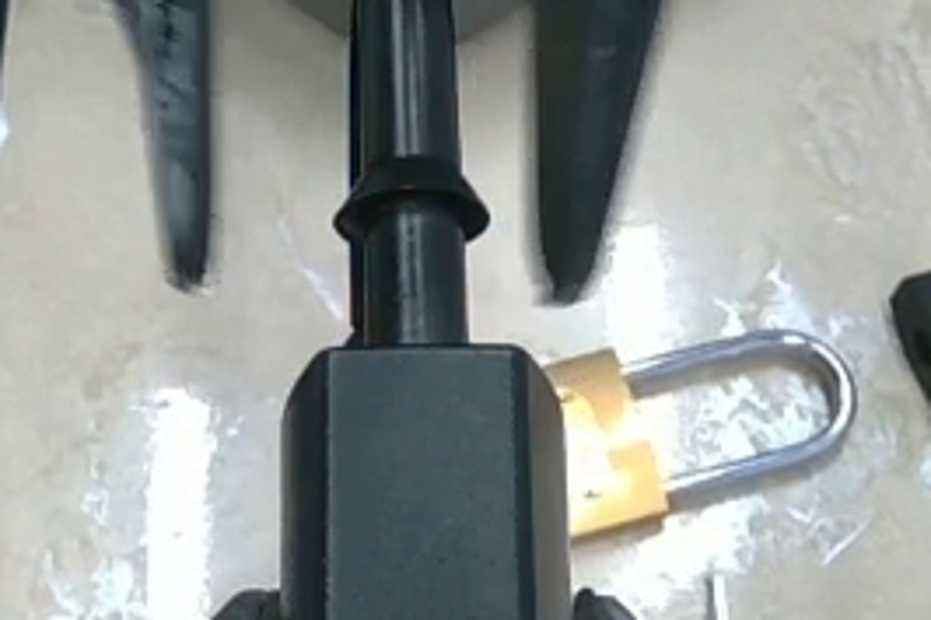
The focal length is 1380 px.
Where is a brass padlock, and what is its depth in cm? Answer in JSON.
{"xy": [617, 488], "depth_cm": 41.8}
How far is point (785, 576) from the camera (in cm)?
42.0
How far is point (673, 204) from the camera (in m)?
0.467
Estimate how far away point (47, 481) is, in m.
0.443
